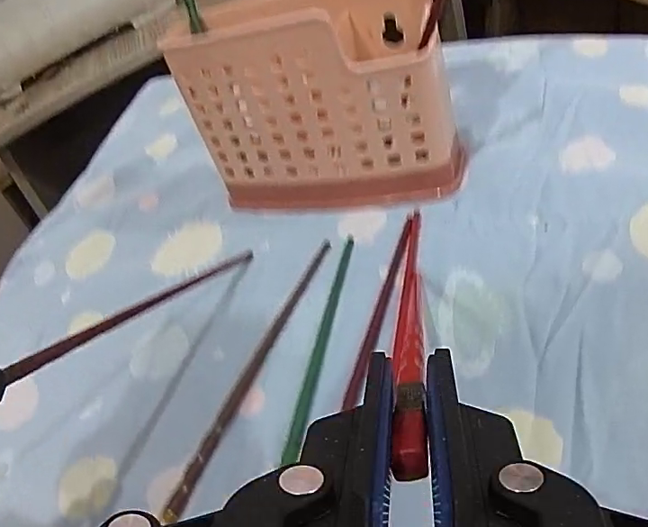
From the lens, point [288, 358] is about 324 mm away.
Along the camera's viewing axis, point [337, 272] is 361 mm out.
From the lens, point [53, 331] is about 412 mm away.
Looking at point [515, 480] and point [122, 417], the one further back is point [122, 417].
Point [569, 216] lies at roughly 324 mm from the camera.
